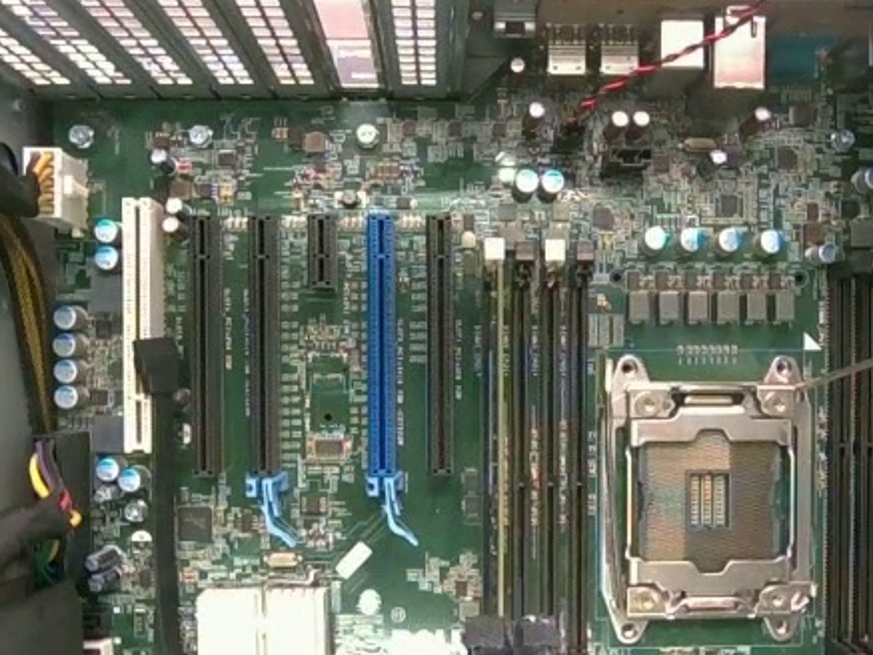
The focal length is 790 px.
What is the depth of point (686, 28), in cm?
25.2
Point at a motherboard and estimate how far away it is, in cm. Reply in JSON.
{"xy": [512, 338], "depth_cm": 27.8}
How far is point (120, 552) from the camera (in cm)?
27.7
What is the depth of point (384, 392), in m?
0.271
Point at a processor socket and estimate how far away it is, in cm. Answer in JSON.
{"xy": [708, 478], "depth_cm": 28.0}
